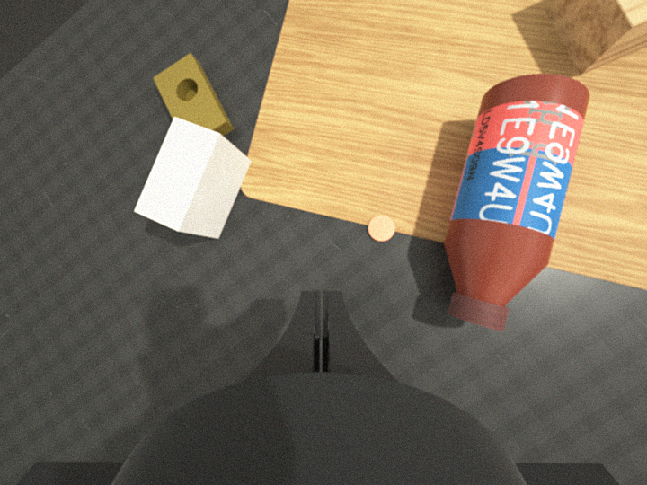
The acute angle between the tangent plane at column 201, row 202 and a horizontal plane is 90°.
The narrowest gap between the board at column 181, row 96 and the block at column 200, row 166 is 0.4 centimeters.
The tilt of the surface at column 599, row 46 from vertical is 0°.
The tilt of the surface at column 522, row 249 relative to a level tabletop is 9°.
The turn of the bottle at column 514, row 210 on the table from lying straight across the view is 74°.
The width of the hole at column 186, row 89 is 1.9 centimeters.
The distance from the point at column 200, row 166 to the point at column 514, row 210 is 18.0 centimeters.
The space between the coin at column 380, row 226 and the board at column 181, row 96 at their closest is 13.2 centimeters.
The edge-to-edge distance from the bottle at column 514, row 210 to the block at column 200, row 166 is 15.0 centimeters.
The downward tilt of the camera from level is 80°.
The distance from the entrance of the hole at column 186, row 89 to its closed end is 1.2 centimeters.
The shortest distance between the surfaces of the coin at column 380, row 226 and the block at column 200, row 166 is 10.4 centimeters.
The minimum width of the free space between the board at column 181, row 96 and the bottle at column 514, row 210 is 17.3 centimeters.
